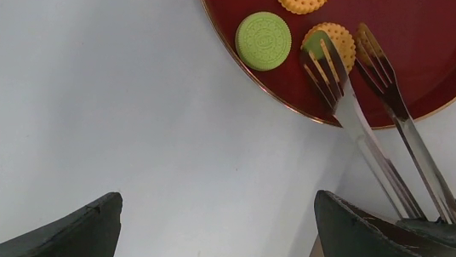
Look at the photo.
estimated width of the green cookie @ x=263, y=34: 4.5 cm.
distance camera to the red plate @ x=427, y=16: 29.3 cm.
